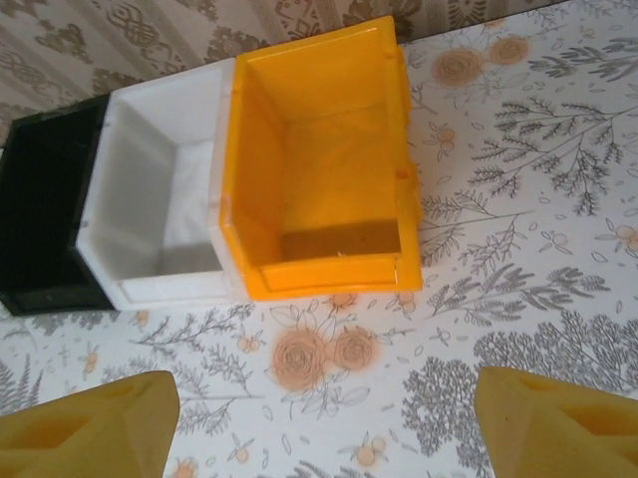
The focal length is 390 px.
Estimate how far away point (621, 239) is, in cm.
24.4
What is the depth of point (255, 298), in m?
0.275
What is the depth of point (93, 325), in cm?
35.6
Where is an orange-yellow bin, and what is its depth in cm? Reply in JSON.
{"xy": [320, 211], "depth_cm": 31.6}
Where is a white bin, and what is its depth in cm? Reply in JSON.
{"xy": [145, 244], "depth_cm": 33.8}
